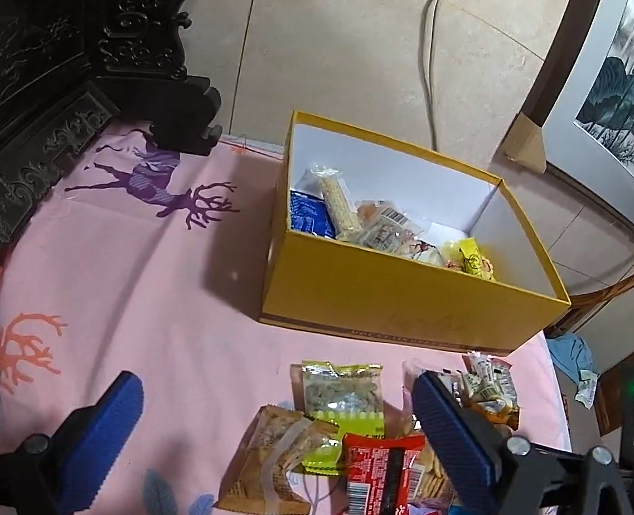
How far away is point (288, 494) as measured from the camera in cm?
18.9

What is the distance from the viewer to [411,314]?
0.304 meters

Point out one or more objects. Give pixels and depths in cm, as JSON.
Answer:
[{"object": "pink cloth", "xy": [143, 279], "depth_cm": 30.5}]

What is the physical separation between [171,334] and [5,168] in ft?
0.809

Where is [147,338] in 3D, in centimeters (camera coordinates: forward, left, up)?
(26.9, 14.9, -7.1)

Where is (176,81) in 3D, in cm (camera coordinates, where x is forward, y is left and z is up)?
(39.5, 18.3, 24.5)

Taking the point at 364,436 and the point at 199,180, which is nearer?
the point at 364,436

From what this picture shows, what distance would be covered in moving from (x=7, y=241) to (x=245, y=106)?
410 millimetres

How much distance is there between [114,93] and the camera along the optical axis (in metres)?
0.391

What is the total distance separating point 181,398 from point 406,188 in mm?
392

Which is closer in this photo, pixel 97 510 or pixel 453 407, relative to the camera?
pixel 453 407

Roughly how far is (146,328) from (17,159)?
0.766ft

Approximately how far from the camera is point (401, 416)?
0.907 ft

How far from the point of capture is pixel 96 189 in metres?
0.371

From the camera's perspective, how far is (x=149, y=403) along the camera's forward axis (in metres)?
0.233

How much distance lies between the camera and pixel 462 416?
0.083 m

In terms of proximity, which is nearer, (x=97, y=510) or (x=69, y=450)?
(x=69, y=450)

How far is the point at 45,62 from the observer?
0.251 meters
